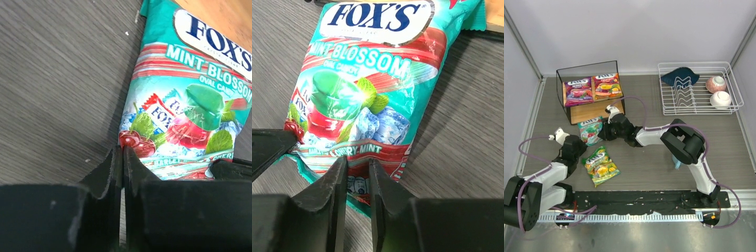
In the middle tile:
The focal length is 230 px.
**Question:** my fingertips and the teal-green candy bag at <362, 86>: how far apart? I need it in inches.
**Answer:** 2.0

